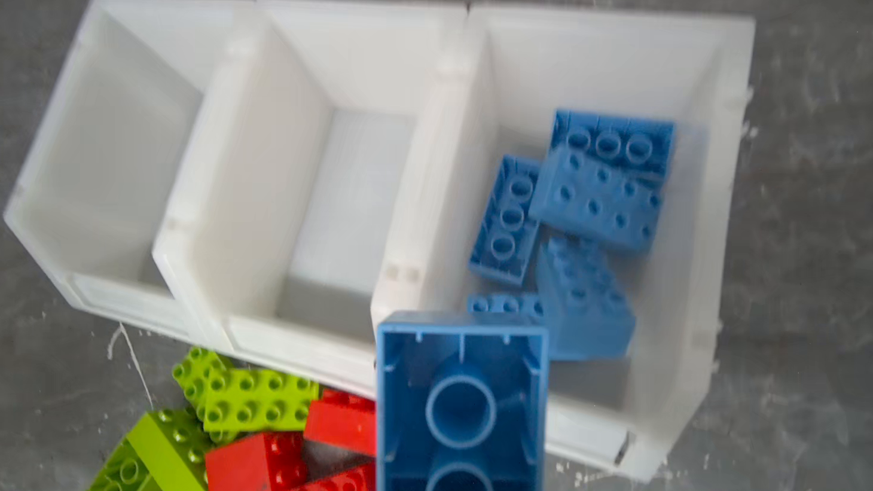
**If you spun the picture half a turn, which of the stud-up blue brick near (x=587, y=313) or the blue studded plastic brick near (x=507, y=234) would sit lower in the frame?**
the blue studded plastic brick

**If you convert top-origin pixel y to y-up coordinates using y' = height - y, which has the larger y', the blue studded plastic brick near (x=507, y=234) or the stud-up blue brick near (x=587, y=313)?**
the blue studded plastic brick

